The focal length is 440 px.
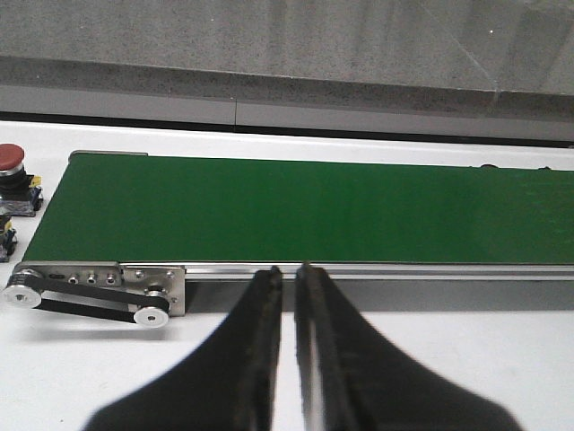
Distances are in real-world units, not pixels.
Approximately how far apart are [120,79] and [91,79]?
37 mm

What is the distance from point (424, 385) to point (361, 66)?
0.618 metres

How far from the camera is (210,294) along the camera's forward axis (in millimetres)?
431

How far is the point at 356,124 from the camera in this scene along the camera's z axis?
2.184 feet

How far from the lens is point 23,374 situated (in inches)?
13.87

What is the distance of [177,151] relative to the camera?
59.9 centimetres

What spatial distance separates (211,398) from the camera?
0.200 ft

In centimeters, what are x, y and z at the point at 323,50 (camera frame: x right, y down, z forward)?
(5.4, -22.0, 67.1)

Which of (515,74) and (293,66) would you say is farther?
(515,74)

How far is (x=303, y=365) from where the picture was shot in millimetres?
107

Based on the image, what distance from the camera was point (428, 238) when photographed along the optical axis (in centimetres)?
42.1

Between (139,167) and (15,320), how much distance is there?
17.6 cm

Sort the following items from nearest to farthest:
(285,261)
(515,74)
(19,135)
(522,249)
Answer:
1. (285,261)
2. (522,249)
3. (19,135)
4. (515,74)

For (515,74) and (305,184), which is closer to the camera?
(305,184)

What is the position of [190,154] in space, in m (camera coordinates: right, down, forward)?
(-0.132, -0.055, 0.596)

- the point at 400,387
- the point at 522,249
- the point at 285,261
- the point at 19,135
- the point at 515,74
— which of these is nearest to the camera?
the point at 400,387

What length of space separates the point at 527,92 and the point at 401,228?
36.3 cm

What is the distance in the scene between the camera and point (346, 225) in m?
0.422

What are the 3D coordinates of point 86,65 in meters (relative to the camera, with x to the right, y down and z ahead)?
(-0.257, -0.166, 0.566)

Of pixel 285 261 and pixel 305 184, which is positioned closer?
pixel 285 261

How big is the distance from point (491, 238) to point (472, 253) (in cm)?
3.4

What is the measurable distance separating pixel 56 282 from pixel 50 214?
0.077 m

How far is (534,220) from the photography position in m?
0.448
